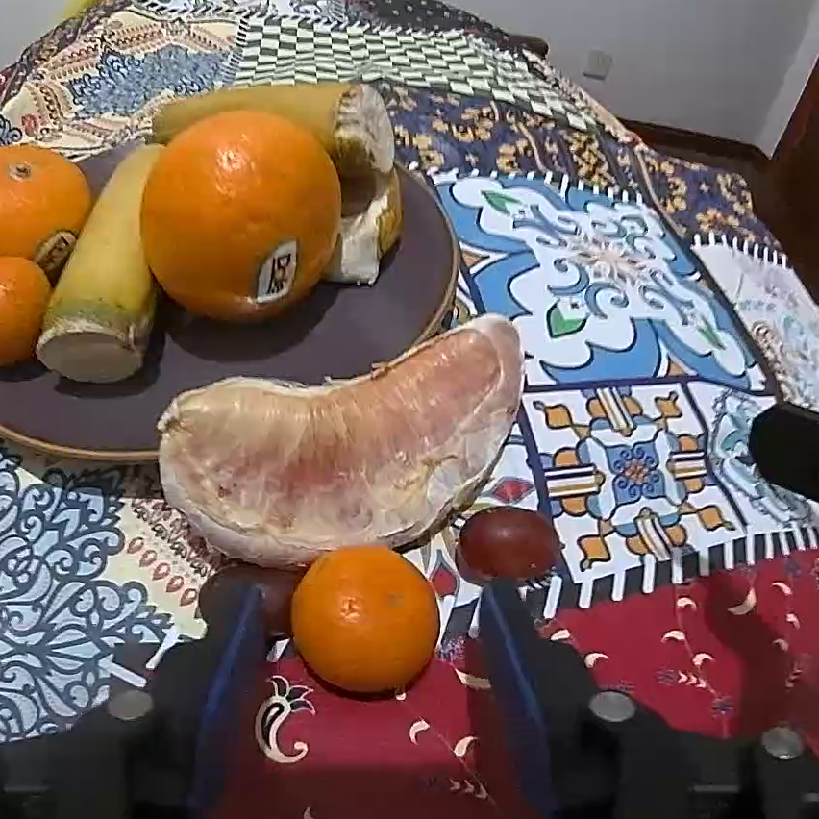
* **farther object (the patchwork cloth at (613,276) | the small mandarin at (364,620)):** The patchwork cloth
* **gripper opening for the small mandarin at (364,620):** 3.2 centimetres
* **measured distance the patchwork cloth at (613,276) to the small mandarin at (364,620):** 17.4 centimetres
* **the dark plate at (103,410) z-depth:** 16.3 centimetres
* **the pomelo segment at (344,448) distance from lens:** 14.1 centimetres
